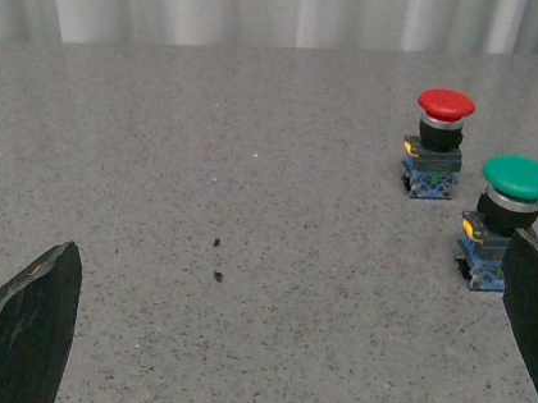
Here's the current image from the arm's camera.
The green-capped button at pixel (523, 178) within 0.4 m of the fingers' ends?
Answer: Yes.
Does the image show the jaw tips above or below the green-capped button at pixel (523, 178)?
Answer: Below.
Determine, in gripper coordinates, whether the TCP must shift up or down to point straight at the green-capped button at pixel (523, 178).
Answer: down
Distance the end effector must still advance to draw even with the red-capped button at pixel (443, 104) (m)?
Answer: 0.241
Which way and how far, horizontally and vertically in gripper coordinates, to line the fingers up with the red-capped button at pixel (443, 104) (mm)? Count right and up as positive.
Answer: (134, -81)
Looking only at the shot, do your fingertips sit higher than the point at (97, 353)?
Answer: Yes.
